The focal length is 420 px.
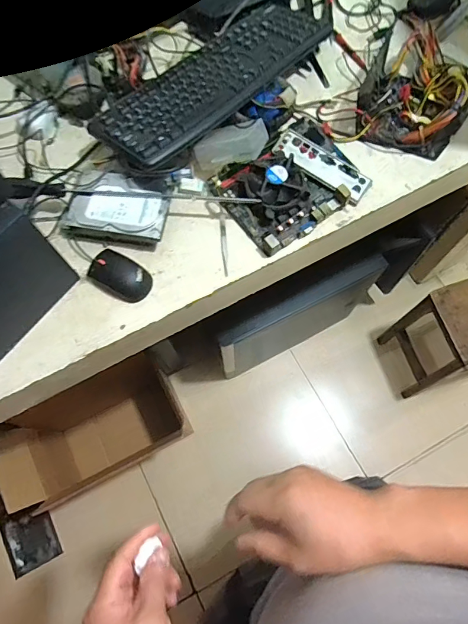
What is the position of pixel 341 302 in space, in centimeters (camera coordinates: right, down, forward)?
(33.3, -3.0, 130.5)

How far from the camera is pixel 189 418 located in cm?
134.7

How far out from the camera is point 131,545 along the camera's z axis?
1.167 feet

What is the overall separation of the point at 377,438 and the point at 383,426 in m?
0.04

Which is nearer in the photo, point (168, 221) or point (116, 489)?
point (168, 221)

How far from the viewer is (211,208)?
67.0 centimetres

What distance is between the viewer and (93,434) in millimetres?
1294

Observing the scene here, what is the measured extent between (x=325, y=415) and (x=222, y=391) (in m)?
0.35

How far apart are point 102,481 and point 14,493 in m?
0.35

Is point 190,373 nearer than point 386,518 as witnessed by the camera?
No

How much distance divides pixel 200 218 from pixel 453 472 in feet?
3.90

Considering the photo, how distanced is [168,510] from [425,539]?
3.626 ft

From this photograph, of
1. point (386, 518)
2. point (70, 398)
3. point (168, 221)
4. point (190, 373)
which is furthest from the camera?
point (190, 373)

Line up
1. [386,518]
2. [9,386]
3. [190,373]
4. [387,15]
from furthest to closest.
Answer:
1. [190,373]
2. [387,15]
3. [9,386]
4. [386,518]

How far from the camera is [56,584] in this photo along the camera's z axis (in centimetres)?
119.3

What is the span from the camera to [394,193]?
0.68 m

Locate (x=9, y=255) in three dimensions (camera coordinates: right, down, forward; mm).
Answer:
(-324, -82, 609)

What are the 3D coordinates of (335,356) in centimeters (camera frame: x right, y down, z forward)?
(34.0, 15.0, 140.2)

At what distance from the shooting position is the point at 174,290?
62.9cm

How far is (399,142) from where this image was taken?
692 millimetres

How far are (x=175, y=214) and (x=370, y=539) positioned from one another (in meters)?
0.51

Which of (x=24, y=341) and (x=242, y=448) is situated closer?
(x=24, y=341)

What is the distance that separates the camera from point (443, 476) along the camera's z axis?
4.301 ft
